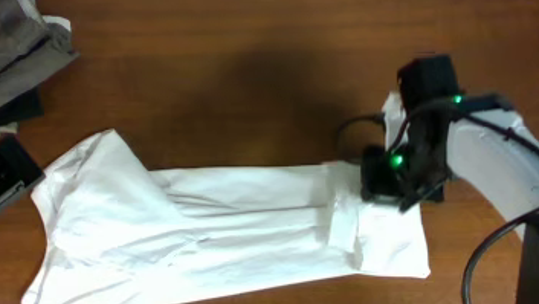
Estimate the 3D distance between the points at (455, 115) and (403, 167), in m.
0.14
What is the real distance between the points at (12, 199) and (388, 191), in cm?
42.8
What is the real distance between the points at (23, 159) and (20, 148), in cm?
1.3
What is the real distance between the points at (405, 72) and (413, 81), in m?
0.02
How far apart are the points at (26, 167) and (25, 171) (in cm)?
0.5
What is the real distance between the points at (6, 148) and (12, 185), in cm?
5.9
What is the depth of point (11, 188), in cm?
71.4
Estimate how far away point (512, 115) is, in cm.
66.3
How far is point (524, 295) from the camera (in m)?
0.52
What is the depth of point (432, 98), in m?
0.75
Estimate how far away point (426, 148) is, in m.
0.70
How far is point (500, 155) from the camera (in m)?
0.59
